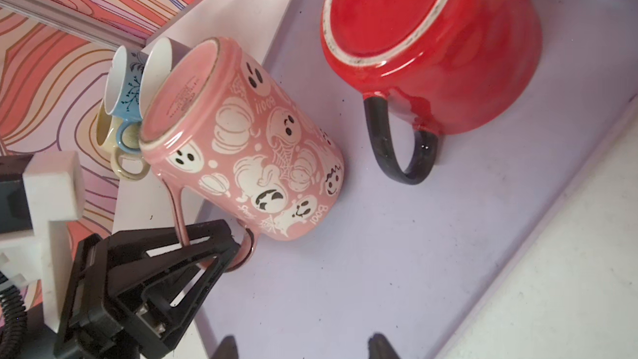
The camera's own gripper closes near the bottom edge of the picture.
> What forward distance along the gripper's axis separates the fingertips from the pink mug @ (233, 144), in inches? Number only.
4.2
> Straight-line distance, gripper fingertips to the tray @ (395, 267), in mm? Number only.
136
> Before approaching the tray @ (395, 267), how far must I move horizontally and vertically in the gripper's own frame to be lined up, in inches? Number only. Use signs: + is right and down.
[2.6, 2.5]
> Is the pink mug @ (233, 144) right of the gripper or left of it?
left
